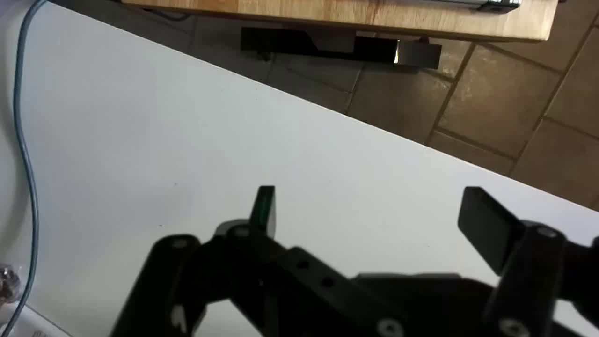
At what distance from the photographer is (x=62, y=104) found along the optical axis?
1.877 ft

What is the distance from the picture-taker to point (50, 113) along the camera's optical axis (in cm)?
57.9

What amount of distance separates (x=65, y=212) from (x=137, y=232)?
0.459ft

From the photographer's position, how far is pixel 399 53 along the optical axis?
1075 millimetres

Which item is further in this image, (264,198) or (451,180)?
(451,180)

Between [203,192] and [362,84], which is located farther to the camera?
[362,84]

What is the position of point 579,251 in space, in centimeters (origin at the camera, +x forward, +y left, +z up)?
(11.6, -9.4, -2.7)

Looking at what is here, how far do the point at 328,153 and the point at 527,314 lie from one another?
17.92 inches

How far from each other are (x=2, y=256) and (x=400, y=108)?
3.645ft

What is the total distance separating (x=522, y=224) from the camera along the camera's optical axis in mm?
126

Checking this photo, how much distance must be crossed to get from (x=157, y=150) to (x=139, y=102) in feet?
0.269

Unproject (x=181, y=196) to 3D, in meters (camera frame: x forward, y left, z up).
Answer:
(0.574, 0.201, -0.044)

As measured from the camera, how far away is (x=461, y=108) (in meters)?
1.149

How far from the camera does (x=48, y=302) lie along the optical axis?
663 millimetres

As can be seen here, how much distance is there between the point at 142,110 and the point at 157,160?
83 millimetres

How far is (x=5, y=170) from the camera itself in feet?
2.007

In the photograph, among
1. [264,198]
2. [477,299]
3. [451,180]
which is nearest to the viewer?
[477,299]

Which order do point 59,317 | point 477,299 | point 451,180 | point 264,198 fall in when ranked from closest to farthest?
point 477,299, point 264,198, point 451,180, point 59,317

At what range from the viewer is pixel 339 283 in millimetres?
87

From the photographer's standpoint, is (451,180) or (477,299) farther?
(451,180)

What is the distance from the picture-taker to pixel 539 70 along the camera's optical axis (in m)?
1.096

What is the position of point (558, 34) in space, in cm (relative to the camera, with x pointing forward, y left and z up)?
(107.1, -80.1, 42.1)

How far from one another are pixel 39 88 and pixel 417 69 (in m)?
1.023
